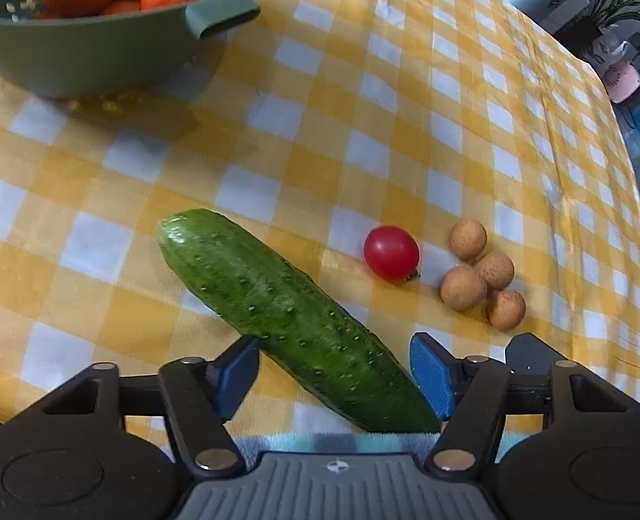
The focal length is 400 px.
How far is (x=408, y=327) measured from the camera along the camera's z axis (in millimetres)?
223

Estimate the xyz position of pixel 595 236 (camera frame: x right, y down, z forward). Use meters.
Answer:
(0.280, -0.022, 0.343)

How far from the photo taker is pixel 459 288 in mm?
224

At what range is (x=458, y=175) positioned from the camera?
0.913 feet

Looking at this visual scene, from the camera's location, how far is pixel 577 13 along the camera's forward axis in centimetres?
132.8

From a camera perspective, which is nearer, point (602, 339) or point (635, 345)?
point (602, 339)

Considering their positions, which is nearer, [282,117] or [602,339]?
[282,117]

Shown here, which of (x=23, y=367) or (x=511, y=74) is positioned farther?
(x=511, y=74)

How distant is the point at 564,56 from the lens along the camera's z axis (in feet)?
1.572

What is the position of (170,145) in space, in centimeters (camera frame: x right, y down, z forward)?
(-8.0, -6.0, 19.8)

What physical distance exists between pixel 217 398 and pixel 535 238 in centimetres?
28.2

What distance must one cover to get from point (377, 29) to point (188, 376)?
1.019 ft

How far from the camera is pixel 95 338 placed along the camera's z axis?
0.518ft

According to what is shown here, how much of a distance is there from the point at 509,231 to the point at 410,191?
92mm

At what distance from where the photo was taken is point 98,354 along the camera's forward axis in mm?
156

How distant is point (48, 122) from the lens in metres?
0.172

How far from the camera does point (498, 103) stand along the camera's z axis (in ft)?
1.100

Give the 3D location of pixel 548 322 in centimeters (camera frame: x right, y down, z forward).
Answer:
(17.2, 4.9, 27.0)

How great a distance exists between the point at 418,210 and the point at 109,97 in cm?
19.9

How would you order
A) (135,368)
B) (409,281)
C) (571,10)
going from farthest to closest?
1. (571,10)
2. (409,281)
3. (135,368)

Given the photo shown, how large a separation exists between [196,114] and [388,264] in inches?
5.29

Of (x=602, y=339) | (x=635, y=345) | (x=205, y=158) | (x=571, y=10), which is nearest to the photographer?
(x=205, y=158)

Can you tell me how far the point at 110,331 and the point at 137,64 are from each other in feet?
0.394
